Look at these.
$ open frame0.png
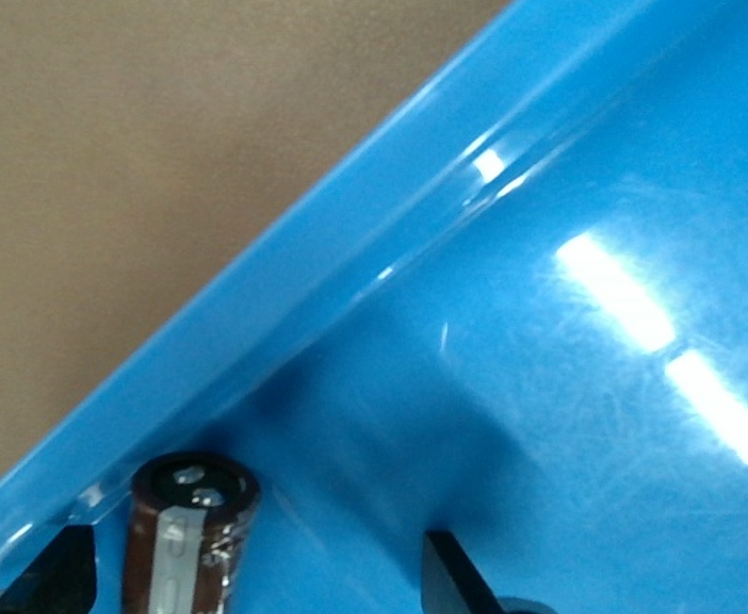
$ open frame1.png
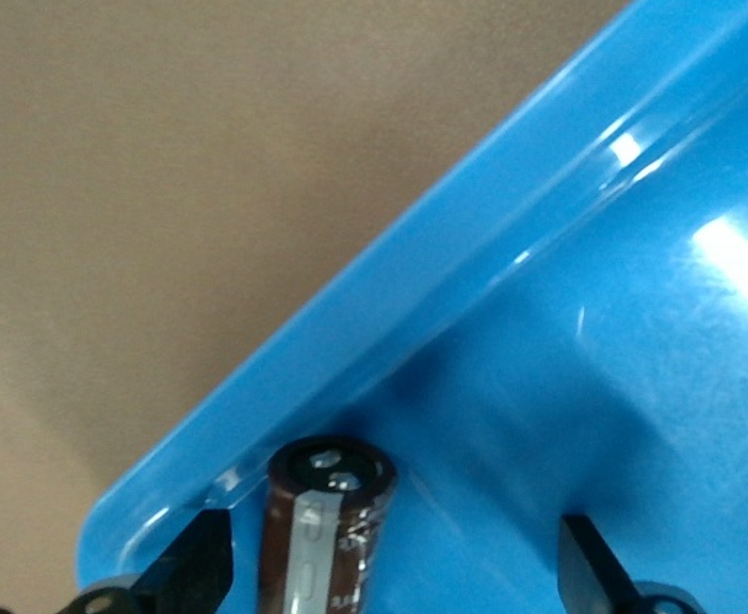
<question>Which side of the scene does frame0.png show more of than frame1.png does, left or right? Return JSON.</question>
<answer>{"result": "right"}</answer>
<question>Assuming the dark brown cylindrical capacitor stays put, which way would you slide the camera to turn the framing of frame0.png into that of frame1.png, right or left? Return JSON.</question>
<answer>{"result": "left"}</answer>
